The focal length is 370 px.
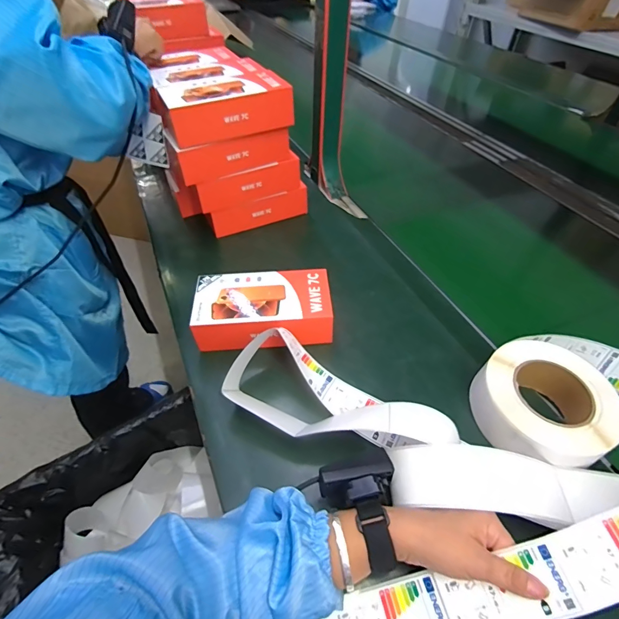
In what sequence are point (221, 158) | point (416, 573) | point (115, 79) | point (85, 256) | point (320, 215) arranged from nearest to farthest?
point (416, 573) → point (115, 79) → point (221, 158) → point (85, 256) → point (320, 215)

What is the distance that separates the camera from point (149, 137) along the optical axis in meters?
0.59

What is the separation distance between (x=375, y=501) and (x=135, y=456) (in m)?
0.44

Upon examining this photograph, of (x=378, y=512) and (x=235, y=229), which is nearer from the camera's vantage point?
(x=378, y=512)

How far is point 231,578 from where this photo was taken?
0.29m

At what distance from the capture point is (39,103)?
40.9 centimetres

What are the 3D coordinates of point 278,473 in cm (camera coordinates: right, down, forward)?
(-3.5, 18.2, 41.7)

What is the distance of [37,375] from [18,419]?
2.408 feet

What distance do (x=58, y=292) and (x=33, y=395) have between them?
0.82 meters

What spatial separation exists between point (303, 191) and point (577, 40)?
82.57 inches

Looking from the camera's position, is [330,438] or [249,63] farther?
[249,63]

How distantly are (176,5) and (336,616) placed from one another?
0.99 meters

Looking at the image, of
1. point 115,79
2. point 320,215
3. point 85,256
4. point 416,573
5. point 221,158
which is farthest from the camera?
point 320,215

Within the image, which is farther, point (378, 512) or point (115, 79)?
point (115, 79)

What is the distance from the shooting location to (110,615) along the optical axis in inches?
9.44

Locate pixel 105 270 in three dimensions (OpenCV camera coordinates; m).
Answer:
(-0.404, -0.078, 0.742)

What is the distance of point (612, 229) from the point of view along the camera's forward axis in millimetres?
728

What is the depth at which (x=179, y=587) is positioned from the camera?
266mm

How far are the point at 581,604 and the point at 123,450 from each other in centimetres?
58.4

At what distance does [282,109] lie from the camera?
0.56 meters

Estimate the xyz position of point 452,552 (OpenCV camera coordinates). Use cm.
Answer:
(11.8, 20.0, 31.0)

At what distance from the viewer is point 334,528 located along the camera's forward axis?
0.32 meters

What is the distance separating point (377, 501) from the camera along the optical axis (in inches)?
13.40
